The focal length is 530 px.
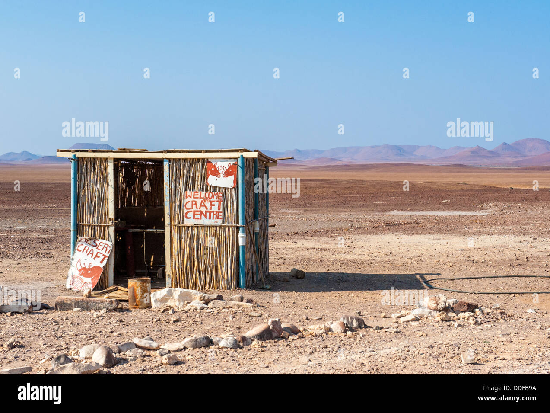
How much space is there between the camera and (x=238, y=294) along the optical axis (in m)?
9.53

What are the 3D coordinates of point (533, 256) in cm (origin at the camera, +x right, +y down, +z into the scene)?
(693, 133, 1406)

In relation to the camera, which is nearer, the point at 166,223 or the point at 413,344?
the point at 413,344

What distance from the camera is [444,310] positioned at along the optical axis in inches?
330

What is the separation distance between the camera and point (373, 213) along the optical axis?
26919 mm

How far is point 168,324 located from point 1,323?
251cm

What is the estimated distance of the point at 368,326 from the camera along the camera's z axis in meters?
7.71

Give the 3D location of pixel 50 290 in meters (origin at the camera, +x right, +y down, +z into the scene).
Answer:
(-4.33, 1.62, 10.16)

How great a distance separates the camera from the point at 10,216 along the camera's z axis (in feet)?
80.2

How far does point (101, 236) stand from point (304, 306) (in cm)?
416

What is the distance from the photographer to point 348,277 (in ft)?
38.2

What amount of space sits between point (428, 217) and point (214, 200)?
1704 centimetres

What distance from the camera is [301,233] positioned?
19.3m

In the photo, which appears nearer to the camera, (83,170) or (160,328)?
(160,328)

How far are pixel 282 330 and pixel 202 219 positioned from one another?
3.42 metres

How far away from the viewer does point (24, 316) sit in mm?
8241

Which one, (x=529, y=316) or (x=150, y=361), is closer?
(x=150, y=361)

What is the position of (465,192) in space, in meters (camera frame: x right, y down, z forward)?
(15.10, -1.09, 41.60)

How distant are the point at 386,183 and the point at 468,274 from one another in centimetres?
4725

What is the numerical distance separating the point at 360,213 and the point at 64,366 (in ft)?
73.3

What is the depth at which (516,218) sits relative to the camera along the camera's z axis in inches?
917
